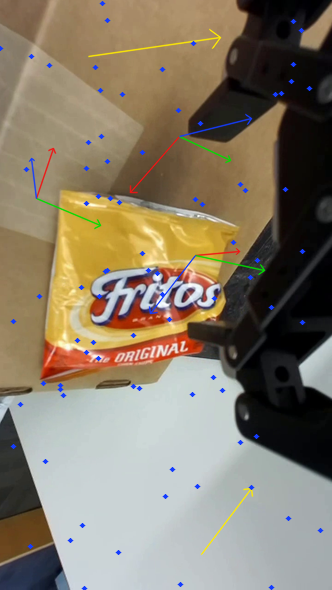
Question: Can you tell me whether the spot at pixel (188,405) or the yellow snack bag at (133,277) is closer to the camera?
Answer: yellow snack bag at (133,277)

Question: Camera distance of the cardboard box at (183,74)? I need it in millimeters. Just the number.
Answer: 167

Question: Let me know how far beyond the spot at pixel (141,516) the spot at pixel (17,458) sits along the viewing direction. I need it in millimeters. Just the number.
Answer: 1498

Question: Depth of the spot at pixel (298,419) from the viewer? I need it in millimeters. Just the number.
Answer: 84

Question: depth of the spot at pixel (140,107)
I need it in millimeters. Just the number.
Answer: 165

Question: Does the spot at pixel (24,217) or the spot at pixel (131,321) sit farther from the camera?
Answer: spot at pixel (131,321)

